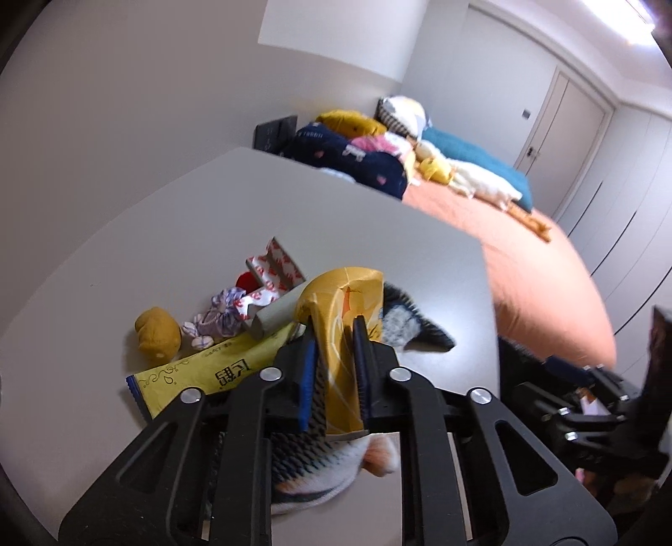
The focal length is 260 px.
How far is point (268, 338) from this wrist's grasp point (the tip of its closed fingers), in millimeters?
65

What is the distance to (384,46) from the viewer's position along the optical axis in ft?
3.31

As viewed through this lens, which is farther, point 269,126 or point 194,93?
point 269,126

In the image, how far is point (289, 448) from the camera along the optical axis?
104 mm

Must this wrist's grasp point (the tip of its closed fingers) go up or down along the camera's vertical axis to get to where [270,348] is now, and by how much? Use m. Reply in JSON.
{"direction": "down", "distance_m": 0.021}

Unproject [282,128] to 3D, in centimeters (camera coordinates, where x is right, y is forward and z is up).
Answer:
(-13.5, 54.8, 33.3)

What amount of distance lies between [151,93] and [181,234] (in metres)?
0.19

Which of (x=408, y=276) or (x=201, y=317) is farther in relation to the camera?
(x=408, y=276)

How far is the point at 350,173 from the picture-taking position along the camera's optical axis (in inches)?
20.24

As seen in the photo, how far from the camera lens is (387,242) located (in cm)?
33.5

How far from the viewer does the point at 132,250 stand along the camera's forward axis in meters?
0.22

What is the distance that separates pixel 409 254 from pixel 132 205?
38.8cm

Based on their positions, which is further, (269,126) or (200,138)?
(269,126)

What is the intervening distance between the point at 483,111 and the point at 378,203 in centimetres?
276.2

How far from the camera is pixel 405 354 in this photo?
0.724 ft

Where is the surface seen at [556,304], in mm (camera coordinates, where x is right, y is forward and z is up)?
(996, 863, -171)

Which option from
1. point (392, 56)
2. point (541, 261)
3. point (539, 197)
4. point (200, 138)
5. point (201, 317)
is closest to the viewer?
point (201, 317)

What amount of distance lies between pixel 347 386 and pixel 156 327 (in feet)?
0.47

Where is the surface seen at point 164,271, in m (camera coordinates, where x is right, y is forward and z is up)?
(-0.174, 0.216, -0.005)

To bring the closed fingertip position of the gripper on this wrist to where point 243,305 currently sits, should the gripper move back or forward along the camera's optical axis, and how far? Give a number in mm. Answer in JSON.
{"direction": "forward", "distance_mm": 38}

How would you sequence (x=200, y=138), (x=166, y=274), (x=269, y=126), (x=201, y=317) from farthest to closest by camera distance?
(x=269, y=126), (x=200, y=138), (x=166, y=274), (x=201, y=317)

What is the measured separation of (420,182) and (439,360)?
124.1 cm

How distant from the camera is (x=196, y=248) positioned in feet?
0.81

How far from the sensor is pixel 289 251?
0.916ft

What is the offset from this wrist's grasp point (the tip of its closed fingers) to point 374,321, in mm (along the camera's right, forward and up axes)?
(19, 3, 6)

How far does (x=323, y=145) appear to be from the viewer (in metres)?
0.53

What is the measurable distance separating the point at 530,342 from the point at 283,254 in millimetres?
1086
